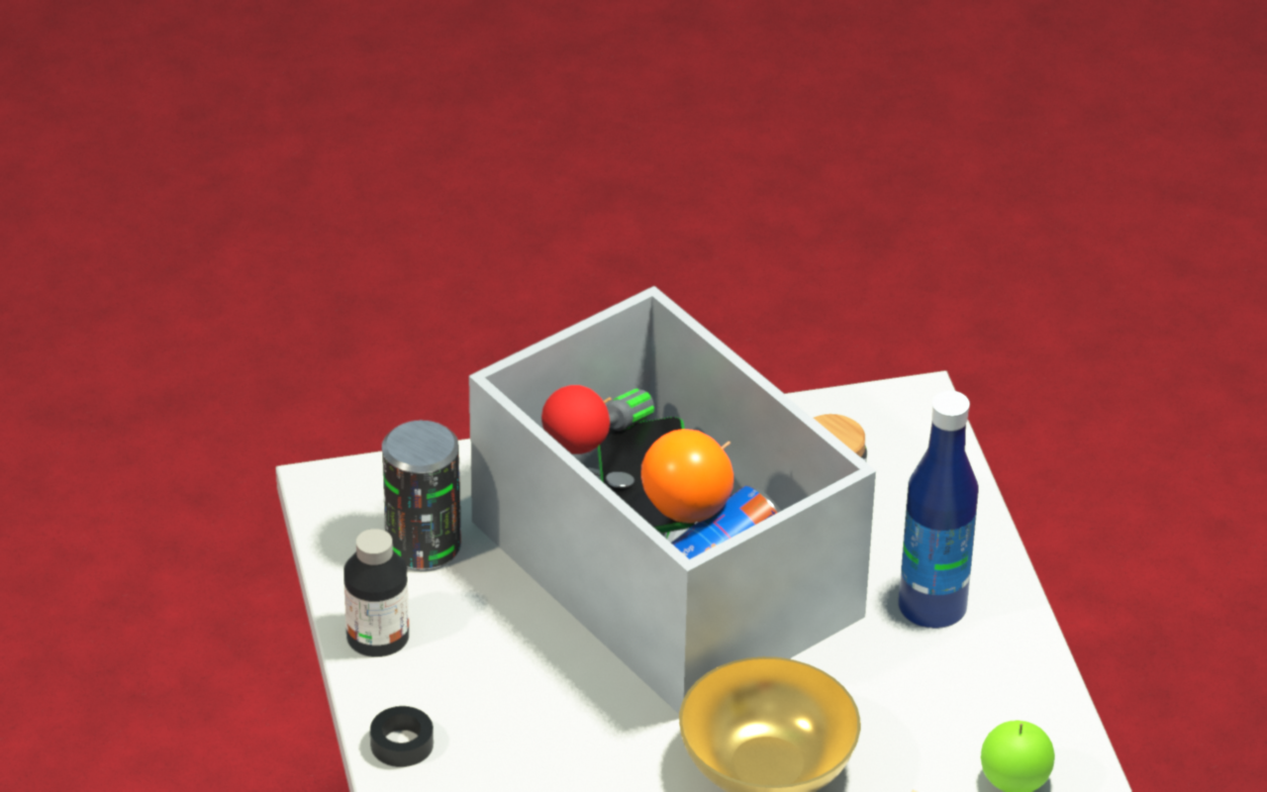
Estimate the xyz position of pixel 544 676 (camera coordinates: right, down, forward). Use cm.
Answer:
(-7.5, 23.7, 334.8)

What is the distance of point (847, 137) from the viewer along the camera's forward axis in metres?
4.924

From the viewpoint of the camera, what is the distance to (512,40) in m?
5.067

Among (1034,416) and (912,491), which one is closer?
(912,491)

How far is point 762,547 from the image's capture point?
3251 mm

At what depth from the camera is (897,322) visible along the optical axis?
4.657 m

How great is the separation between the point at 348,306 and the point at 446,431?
4.224 ft

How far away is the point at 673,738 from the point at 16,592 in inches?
48.15

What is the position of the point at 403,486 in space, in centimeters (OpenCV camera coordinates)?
(-19.6, 7.7, 337.7)

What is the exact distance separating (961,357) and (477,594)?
1314 millimetres

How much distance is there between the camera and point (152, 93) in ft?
16.311

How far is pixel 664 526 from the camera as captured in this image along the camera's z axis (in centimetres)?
334.2

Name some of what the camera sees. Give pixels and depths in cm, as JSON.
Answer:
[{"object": "screwdriver", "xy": [630, 409], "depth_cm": 345.3}, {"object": "bowl", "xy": [769, 726], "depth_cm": 330.0}]

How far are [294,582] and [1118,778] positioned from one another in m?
1.301

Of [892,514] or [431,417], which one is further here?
[431,417]

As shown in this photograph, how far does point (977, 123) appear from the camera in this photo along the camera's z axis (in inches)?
194.85

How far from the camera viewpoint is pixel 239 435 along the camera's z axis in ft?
14.738

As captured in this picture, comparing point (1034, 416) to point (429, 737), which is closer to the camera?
point (429, 737)
